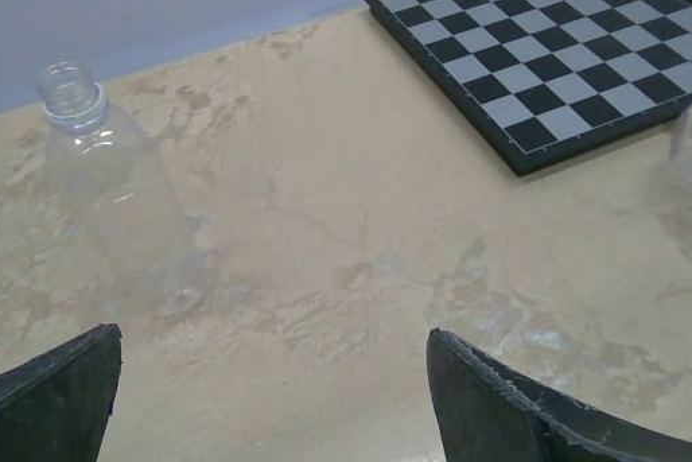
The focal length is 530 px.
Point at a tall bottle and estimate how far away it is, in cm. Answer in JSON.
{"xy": [107, 166], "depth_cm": 29.1}
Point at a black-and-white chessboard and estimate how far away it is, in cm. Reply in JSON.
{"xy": [560, 45], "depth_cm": 53.6}
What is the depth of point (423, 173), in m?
0.48
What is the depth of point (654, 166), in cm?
46.2
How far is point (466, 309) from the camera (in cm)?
39.8
